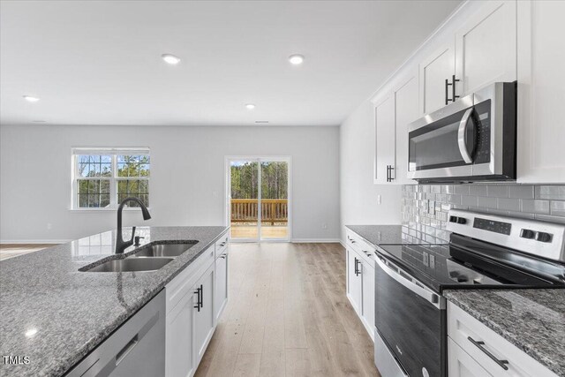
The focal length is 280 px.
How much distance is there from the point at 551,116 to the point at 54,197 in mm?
7727

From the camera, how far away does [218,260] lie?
2268 mm

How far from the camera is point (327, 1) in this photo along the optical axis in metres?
1.94

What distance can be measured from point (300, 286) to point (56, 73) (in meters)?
3.88

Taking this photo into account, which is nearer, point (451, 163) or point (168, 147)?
point (451, 163)

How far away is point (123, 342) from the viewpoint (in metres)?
0.87

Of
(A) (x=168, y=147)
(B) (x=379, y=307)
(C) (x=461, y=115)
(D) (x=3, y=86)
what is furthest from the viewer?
(A) (x=168, y=147)

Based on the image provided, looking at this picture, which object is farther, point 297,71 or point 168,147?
point 168,147

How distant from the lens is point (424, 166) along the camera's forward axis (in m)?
1.78

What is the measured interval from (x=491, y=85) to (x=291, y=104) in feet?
11.4

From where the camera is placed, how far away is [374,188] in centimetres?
384

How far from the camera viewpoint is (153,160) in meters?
5.96

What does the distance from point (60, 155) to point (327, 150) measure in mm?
5811

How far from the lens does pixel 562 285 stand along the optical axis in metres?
1.08

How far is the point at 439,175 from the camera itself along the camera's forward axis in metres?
1.59

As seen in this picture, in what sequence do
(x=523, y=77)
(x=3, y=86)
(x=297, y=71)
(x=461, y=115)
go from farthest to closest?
(x=3, y=86) → (x=297, y=71) → (x=461, y=115) → (x=523, y=77)

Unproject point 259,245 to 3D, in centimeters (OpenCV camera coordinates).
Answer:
(-48, 119, 570)

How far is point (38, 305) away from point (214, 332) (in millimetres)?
1737

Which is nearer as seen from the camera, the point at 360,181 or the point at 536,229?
the point at 536,229

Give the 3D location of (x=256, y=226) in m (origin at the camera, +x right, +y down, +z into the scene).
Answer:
(-0.58, 0.85, 6.15)

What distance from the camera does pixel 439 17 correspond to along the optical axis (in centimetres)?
210

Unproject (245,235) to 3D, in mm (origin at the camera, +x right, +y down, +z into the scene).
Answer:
(-820, 1047, 6160)

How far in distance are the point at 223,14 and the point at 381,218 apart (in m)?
2.83
